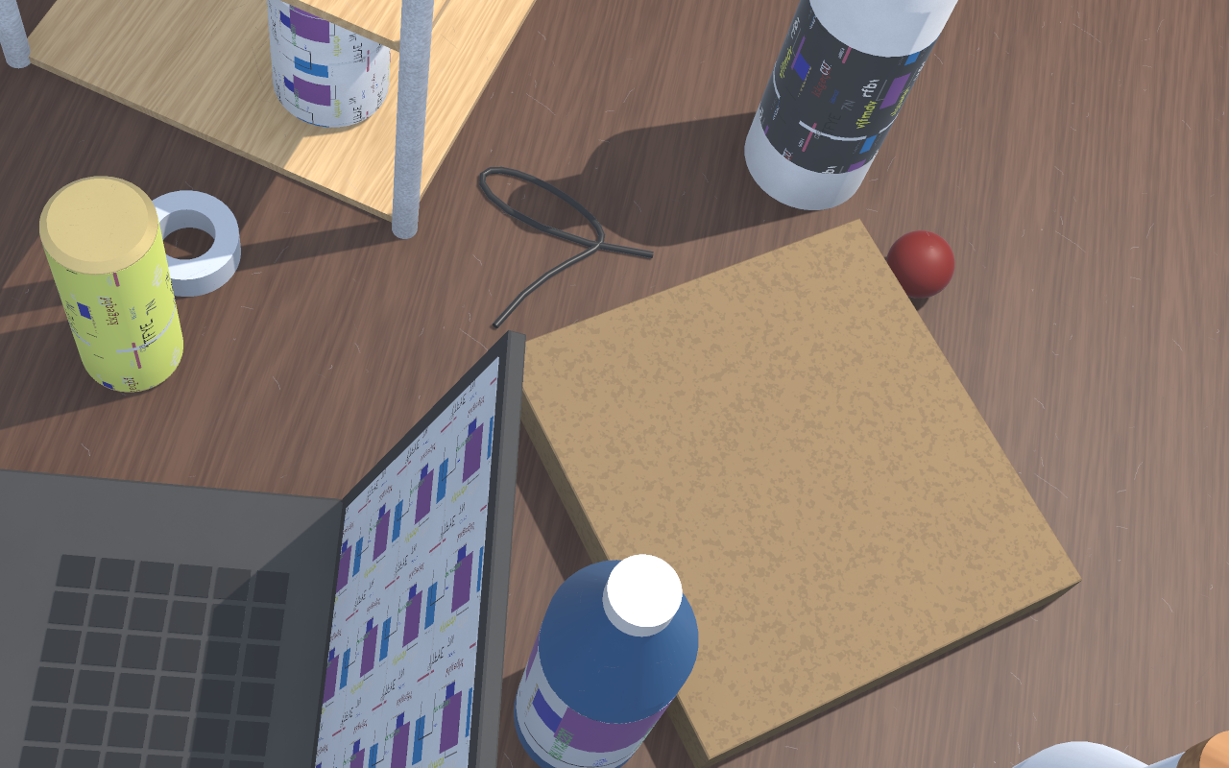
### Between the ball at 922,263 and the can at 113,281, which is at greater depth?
ball

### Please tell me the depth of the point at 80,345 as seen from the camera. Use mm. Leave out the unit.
797

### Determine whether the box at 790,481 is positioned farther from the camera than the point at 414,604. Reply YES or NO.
YES

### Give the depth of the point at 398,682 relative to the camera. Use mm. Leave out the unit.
660

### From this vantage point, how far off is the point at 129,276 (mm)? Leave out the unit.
728

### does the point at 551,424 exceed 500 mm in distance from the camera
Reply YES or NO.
YES

